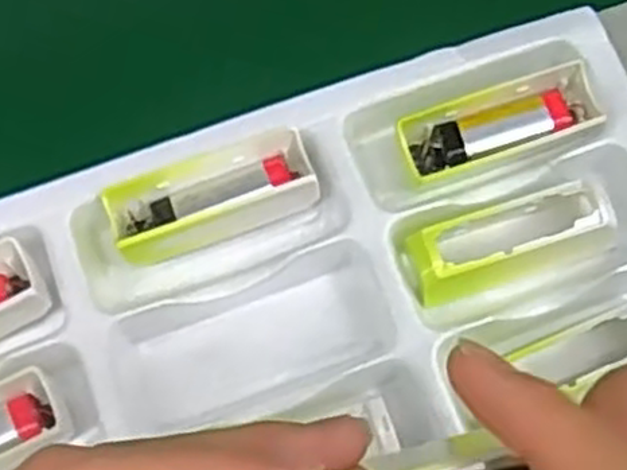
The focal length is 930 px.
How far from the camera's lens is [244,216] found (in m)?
0.370

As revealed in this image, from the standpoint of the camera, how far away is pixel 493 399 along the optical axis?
0.166 metres

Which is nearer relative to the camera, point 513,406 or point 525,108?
point 513,406

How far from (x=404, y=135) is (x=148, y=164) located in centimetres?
10.1

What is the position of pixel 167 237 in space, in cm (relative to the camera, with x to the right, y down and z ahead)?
(-5.5, 0.1, 35.9)

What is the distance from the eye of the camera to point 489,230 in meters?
0.374

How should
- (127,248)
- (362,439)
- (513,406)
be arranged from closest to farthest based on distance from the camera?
(513,406) → (362,439) → (127,248)

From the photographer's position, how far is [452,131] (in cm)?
36.7

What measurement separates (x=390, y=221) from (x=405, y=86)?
5.7 cm

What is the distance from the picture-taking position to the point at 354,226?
35.8 cm

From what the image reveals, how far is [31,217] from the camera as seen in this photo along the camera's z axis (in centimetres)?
36.6

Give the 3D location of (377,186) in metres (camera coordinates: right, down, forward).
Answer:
(0.027, -0.020, 0.384)

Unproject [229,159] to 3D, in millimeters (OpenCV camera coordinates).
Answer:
(-33, -29, 371)

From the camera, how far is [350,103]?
0.373 m

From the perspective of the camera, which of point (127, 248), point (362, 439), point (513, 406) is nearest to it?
point (513, 406)

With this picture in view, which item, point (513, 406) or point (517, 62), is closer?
point (513, 406)

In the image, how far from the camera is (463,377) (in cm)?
17.1

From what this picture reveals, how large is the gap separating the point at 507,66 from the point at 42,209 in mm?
190

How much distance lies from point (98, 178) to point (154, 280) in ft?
0.147

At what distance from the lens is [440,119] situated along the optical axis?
0.367 meters

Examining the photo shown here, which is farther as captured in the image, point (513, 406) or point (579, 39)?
point (579, 39)

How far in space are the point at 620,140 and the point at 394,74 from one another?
0.093 meters
